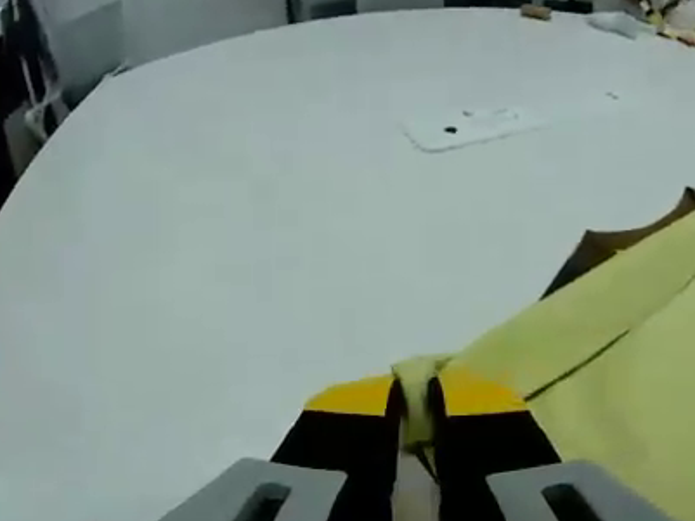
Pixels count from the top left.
Estimate the camera's range to the garment at pixel (692, 371). In inches, please. No need to be exact. Just the number.
4
Compared to the brown sheet at pixel (604, 248), how much farther from the lens is the white table at pixel (241, 232), in inches? No need to be exact. Just the number.
2
Work out how far the spot at (184, 99) is from the camera's viewpoint. In inches, please. No need to be exact. Just the number.
15
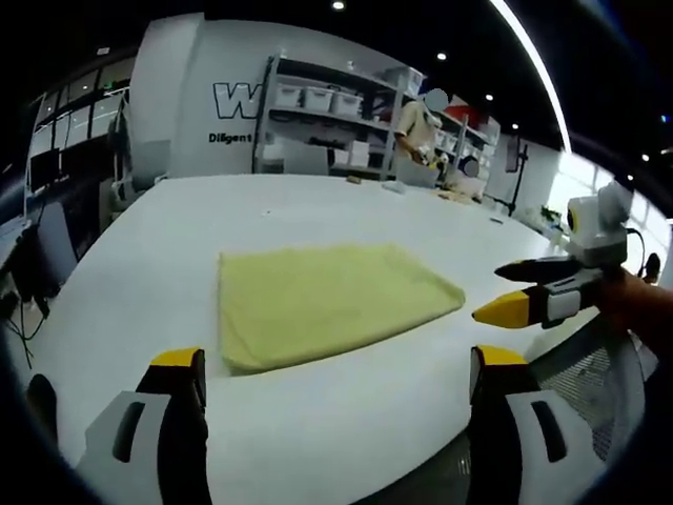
Estimate the camera's range to the person at pixel (419, 126). In inches, please. No need to be exact. Just the number.
56
Compared to the spot at (244, 270), how much farther from the lens is the spot at (354, 264), in inches? No need to be exact. Just the number.
3
Work out how far the white table at pixel (189, 221) is from the camera's viewpoint. In inches, please. No need to be exact. Just the number.
18
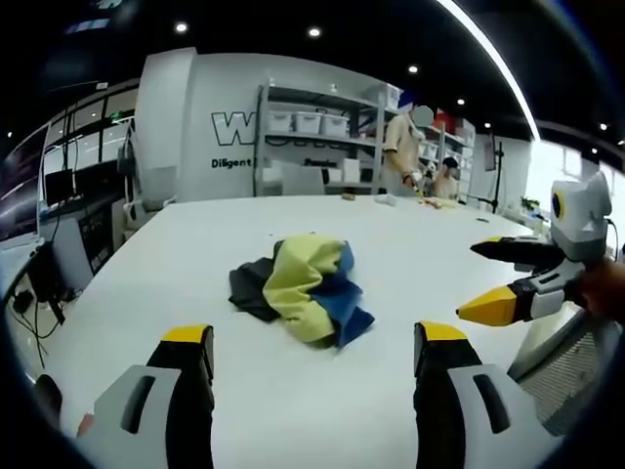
Estimate the camera's range to the spot at (151, 269). In inches, please. No need to be exact. Just the number.
14
Compared to the crumpled garment at pixel (303, 288), how much farther from the lens is the spot at (264, 132), in inches? No need to be exact. Just the number.
62
Work out how far the spot at (375, 239) is from the camera's viewpoint. In inches, please. No need to be exact. Just the number.
23
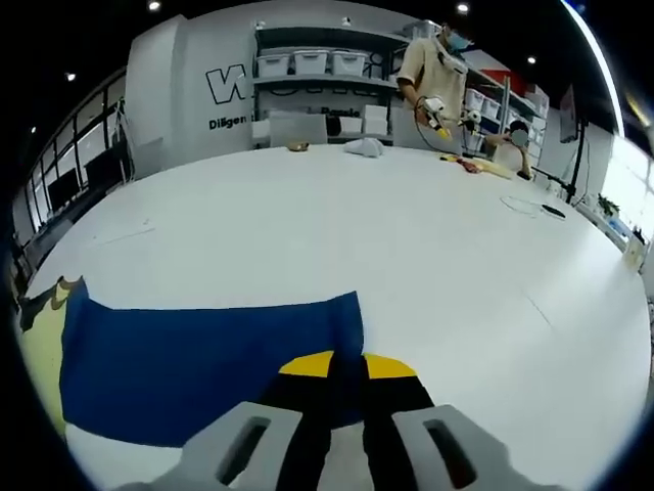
Estimate the camera's range to the spot at (389, 101). In inches, please. No need to be exact. Just the number.
81
Compared to the spot at (407, 261), how much farther from the lens is the spot at (368, 99), in inches? No need to be exact. Just the number.
72
Work out how far the spot at (234, 144) is from the camera's viewpoint. In inches, please. No need to be exact. Just the number.
78
